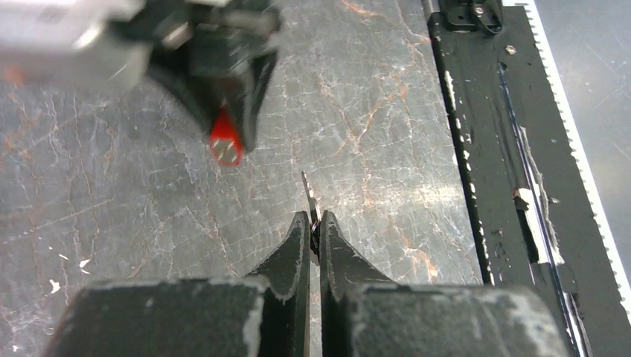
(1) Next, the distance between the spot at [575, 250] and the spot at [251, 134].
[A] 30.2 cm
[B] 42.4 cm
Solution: [A] 30.2 cm
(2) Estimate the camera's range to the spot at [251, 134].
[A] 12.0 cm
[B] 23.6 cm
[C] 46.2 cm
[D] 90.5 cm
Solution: [B] 23.6 cm
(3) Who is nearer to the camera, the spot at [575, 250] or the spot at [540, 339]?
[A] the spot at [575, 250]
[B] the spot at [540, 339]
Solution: [B] the spot at [540, 339]
